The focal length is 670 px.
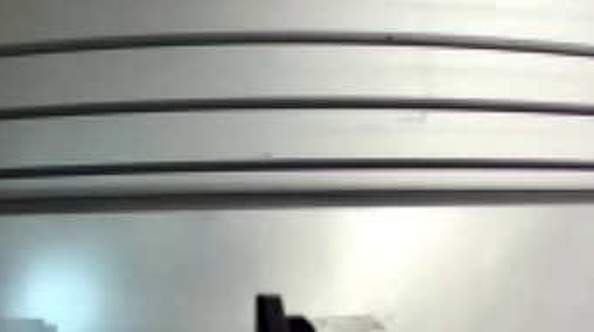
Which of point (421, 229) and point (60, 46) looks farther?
point (421, 229)

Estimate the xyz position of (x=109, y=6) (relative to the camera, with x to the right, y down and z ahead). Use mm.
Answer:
(-129, -114, 449)

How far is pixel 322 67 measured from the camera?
1.595 ft

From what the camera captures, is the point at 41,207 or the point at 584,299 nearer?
the point at 41,207

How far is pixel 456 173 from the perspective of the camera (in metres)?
0.535

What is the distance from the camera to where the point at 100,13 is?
1.478 ft

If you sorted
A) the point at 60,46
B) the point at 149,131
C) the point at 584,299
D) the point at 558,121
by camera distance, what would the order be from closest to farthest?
the point at 60,46 → the point at 149,131 → the point at 558,121 → the point at 584,299

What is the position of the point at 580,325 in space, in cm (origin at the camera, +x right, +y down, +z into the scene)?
(28.3, 14.9, 60.3)

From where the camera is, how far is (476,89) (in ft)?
1.654

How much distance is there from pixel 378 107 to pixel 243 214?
0.433 feet

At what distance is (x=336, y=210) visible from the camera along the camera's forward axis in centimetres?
52.5

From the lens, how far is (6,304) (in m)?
0.530

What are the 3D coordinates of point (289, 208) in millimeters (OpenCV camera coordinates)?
(-6, 33, 521)

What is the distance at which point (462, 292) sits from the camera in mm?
571

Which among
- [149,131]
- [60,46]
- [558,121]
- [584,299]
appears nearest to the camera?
[60,46]

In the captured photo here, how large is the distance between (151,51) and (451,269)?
306 millimetres

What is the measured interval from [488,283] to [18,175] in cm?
40.8

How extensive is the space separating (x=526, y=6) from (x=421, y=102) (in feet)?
0.369

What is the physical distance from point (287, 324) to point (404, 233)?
1.329ft

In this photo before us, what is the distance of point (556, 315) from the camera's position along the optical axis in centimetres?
59.5

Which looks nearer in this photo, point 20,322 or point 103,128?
point 103,128

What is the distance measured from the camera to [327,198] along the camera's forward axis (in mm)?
529

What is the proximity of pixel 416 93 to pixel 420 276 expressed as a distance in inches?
6.30
